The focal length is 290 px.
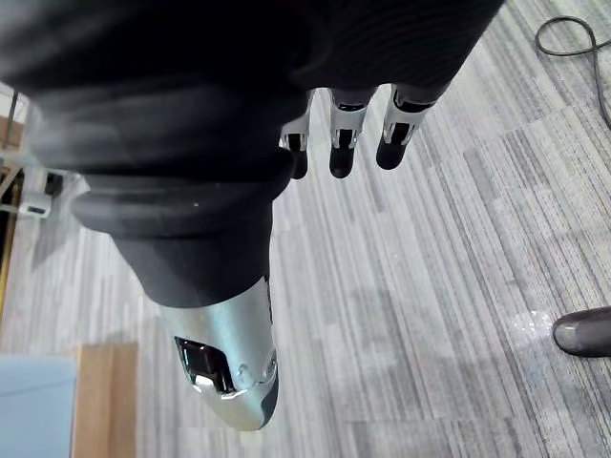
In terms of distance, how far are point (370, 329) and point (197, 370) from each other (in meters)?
0.613

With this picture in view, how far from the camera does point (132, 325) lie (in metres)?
1.166

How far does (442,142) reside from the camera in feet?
2.083

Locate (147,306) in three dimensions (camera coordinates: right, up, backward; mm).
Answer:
(-589, -263, -1131)

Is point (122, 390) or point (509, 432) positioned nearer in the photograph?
point (509, 432)

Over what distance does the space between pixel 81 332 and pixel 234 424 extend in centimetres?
173.9

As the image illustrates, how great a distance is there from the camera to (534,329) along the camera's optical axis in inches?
19.04

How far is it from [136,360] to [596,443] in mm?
1274

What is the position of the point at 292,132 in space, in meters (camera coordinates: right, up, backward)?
(-0.003, 0.052, -0.139)

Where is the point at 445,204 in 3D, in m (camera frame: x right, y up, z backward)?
(0.304, 0.072, -0.602)

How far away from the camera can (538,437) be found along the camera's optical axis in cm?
44.9

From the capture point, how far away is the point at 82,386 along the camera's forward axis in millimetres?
943

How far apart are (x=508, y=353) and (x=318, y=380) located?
1.258ft

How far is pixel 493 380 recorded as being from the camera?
1.633ft

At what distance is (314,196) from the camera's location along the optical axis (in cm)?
78.8

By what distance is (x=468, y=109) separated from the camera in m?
0.624

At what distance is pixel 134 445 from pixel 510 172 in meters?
1.378

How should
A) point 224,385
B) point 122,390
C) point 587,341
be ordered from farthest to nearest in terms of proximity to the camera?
point 122,390 > point 587,341 > point 224,385

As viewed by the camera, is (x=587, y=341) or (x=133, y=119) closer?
(x=133, y=119)

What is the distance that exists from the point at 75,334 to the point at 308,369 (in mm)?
1370

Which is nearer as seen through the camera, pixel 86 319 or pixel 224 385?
pixel 224 385

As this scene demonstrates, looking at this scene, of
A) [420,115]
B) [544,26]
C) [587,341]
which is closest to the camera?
[420,115]

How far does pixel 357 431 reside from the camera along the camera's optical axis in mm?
602
